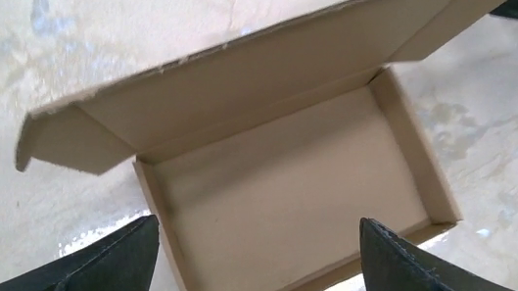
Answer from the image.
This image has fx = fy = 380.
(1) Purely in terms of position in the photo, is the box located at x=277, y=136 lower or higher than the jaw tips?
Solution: Higher
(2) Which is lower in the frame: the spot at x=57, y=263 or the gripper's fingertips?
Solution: The spot at x=57, y=263
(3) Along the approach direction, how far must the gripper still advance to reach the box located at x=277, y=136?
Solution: 137 millimetres
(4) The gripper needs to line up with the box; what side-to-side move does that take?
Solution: Right: 8 millimetres
